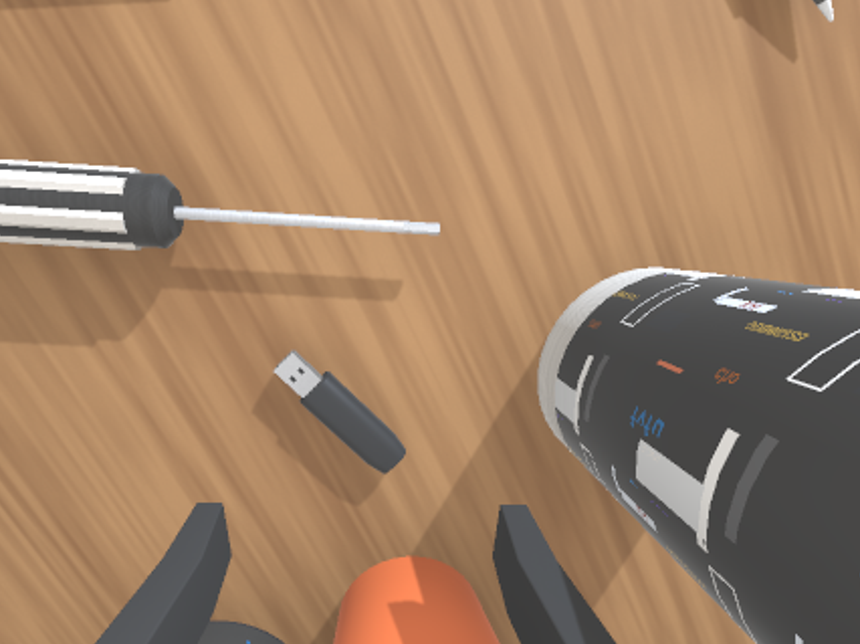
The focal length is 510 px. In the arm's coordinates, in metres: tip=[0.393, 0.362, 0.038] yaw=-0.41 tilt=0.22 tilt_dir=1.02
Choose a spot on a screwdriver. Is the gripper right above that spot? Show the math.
Screwdriver: at (67, 204)
Going straight down, the gripper lands at: (360, 453)
Gap right in the image ≈ -0.073 m
Gap up in the image ≈ 0.076 m
Image right, in the arm's axes = (cos(yaw), sin(yaw)) = (cos(-0.41), sin(-0.41)) = (0.917, -0.399)
Image up, in the arm's axes = (-sin(yaw), cos(yaw)) = (0.399, 0.917)
Move = gap right · image right + gap up · image up = -0.073 · (0.917, -0.399) + 0.076 · (0.399, 0.917) = (-0.037, 0.099) m
Goal = tip + move = (0.393, 0.362) + (-0.037, 0.099) = (0.356, 0.461) m
Distance to move = √((-0.037)² + 0.099²) = 0.106 m
Lined up (within 0.02 m)? 0.106 ≥ 0.02, so no
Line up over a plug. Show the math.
Plug: at (342, 412)
Going straight down, the gripper lands at: (360, 453)
Gap right in the image ≈ -0.006 m
Gap up in the image ≈ 0.018 m
Image right, in the arm's axes = (cos(yaw), sin(yaw)) = (cos(-0.41), sin(-0.41)) = (0.917, -0.399)
Image up, in the arm's axes = (-sin(yaw), cos(yaw)) = (0.399, 0.917)
Move = gap right · image right + gap up · image up = -0.006 · (0.917, -0.399) + 0.018 · (0.399, 0.917) = (0.002, 0.019) m
Goal = tip + move = (0.393, 0.362) + (0.002, 0.019) = (0.395, 0.381) m
Distance to move = √(0.002² + 0.019²) = 0.019 m
Lined up already (within 0.02 m)? 0.019 < 0.02, so yes
